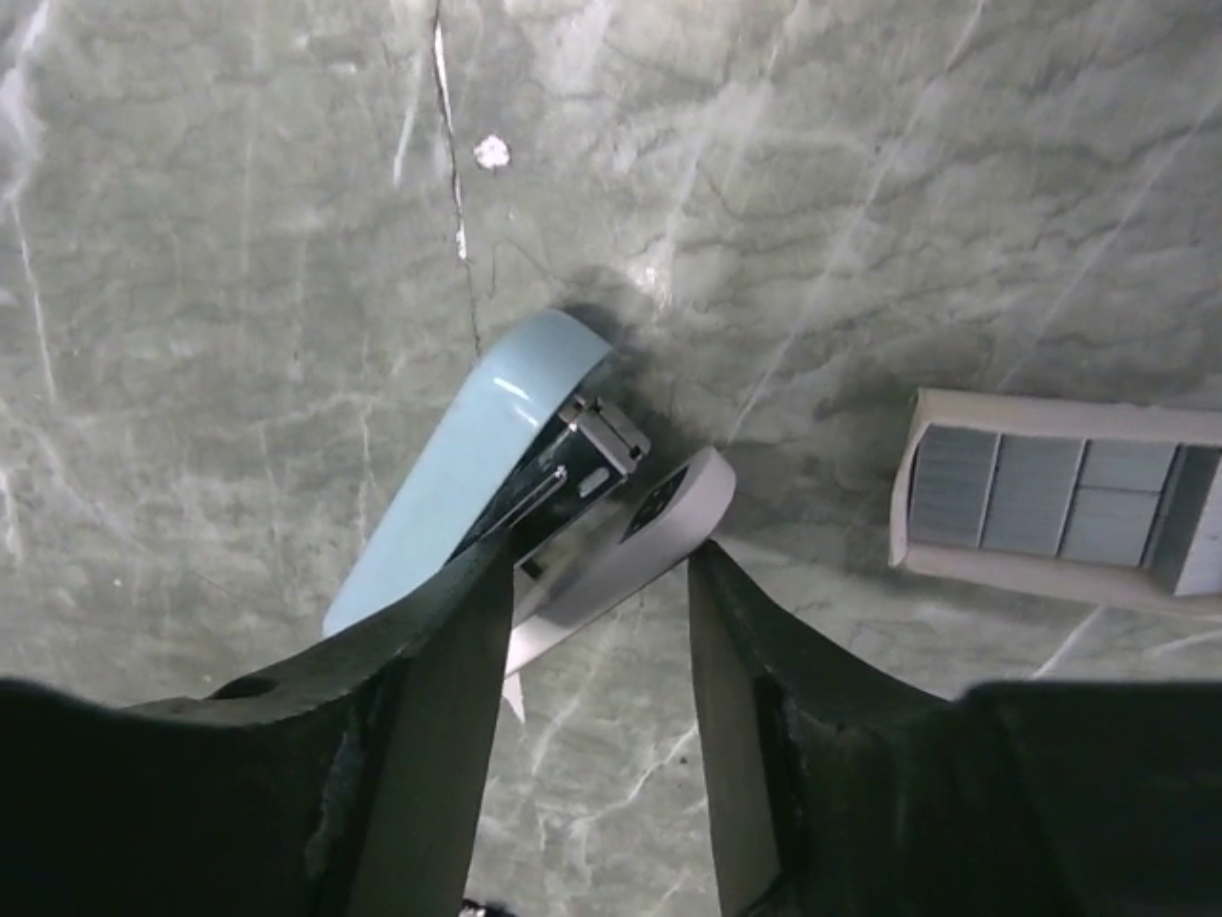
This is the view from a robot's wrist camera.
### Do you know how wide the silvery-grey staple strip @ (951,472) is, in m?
About 0.012 meters.

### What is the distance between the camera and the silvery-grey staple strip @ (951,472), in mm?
The depth is 130 millimeters.

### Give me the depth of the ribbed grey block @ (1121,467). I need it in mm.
The camera is 121 millimeters from the ribbed grey block @ (1121,467).

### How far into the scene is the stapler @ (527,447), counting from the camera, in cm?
The depth is 13.3 centimeters.

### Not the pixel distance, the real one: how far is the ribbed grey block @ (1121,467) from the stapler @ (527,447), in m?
Looks like 0.099 meters.

